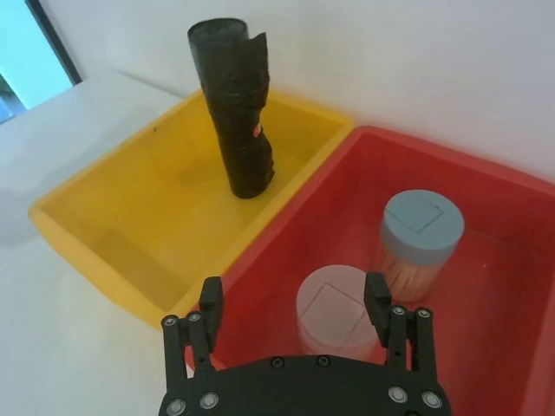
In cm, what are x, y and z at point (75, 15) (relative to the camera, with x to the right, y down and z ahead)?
(-33.4, -31.7, 55.4)

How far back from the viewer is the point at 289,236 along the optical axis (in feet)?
0.863

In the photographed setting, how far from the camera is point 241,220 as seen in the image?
35.1 cm

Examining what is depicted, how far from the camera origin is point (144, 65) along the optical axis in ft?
1.758

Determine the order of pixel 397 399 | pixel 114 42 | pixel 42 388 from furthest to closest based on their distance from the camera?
pixel 114 42 → pixel 42 388 → pixel 397 399

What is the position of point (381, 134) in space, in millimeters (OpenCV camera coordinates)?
(96, -68, 317)

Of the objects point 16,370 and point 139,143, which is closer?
point 16,370

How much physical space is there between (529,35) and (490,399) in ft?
0.794

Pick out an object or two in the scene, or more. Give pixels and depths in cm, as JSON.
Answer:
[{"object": "pink-lidded jar", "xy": [334, 308], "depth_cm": 19.4}]

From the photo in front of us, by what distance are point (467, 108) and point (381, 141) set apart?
0.075m

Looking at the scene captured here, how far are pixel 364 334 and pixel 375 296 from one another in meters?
0.038

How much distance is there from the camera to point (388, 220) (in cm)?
23.0

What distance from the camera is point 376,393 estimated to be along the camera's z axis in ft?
0.324

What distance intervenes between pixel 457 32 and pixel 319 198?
0.537 feet

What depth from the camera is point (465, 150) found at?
1.025 feet

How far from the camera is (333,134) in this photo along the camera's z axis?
0.351 m

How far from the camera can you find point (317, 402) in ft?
0.319

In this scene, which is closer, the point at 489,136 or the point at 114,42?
the point at 489,136
